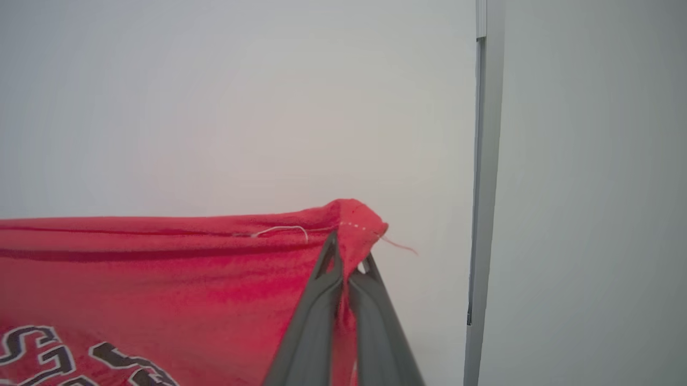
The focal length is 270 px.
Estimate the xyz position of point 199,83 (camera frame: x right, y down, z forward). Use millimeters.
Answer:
(-197, -151, 364)

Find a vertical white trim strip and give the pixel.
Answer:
[483, 161]

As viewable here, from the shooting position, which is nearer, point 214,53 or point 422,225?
point 214,53

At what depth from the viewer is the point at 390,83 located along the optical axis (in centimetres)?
38.0

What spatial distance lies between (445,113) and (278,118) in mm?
250

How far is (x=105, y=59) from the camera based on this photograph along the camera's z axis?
35.2 centimetres

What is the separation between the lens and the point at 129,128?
0.378 metres

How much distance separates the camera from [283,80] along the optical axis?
36.8 centimetres

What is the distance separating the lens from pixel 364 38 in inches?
14.41

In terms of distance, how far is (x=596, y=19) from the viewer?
12.90 inches

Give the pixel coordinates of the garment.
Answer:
(161, 278)

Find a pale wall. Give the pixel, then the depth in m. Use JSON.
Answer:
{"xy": [215, 107], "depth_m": 0.373}

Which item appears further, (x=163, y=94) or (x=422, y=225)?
(x=422, y=225)

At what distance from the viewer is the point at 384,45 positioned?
14.52 inches

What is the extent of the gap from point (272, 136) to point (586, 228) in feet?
1.606

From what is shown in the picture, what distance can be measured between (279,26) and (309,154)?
0.590ft

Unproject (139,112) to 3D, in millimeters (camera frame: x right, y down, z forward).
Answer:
(-289, -114, 371)

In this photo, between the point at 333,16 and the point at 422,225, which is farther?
the point at 422,225

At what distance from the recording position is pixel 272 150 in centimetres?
40.0

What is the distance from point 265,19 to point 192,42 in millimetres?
103
